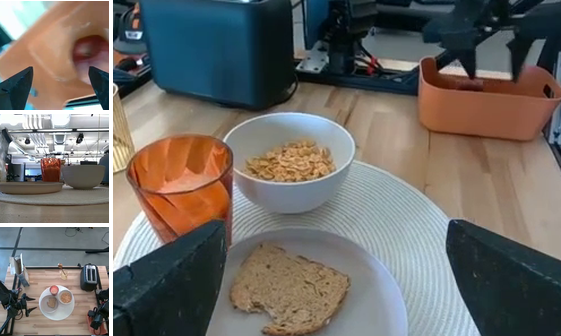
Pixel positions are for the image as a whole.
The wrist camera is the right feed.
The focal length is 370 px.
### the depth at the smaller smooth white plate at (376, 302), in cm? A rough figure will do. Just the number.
33

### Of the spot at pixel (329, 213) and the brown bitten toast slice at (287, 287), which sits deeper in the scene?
spot at pixel (329, 213)

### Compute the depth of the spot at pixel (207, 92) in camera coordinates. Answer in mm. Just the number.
614

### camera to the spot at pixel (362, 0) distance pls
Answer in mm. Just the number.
644

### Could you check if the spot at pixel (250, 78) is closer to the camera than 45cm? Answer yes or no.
no

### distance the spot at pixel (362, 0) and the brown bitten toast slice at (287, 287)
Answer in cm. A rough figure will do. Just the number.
52

